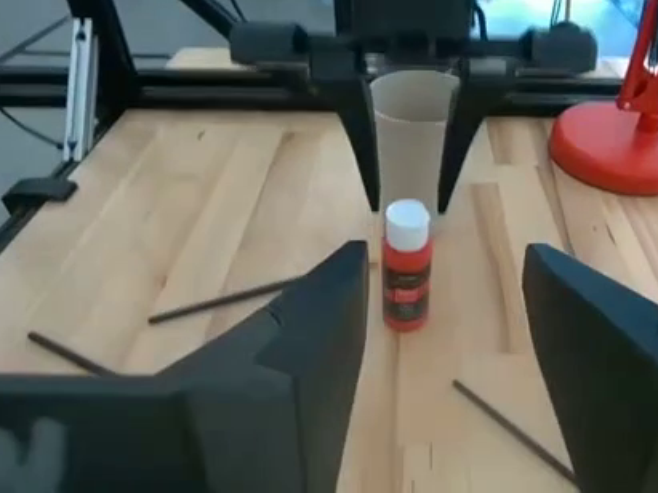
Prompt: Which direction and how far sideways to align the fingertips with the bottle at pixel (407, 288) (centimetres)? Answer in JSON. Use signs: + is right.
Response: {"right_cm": -1.0}

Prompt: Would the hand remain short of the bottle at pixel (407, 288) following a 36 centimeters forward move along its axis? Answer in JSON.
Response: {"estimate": false}

